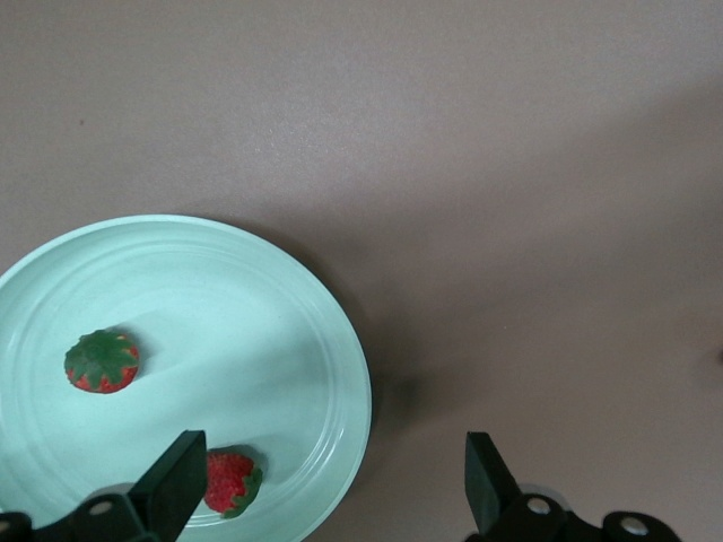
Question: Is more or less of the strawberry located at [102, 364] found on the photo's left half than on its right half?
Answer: more

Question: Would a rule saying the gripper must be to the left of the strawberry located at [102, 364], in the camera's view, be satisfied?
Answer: no

